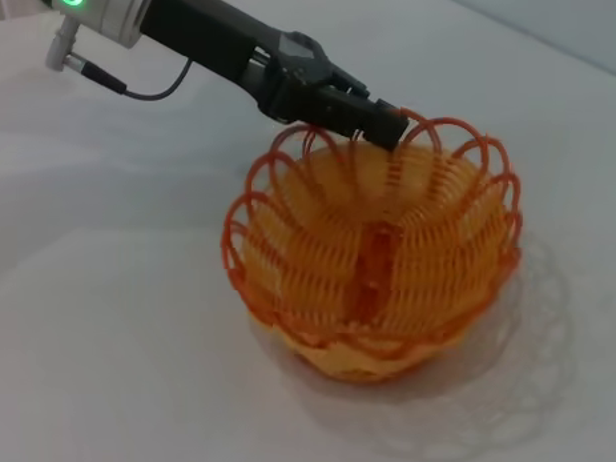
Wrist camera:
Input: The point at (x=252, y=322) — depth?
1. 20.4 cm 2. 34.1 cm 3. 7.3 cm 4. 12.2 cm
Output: 2
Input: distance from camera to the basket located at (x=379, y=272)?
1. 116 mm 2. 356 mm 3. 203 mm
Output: 2
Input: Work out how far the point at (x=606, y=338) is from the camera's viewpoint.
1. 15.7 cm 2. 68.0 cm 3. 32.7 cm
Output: 3
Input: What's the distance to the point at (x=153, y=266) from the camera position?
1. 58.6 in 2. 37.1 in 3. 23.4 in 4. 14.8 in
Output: 4
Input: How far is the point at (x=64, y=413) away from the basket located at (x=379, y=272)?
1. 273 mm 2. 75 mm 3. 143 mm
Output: 3
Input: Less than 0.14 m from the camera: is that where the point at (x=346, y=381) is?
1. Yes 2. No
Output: 2
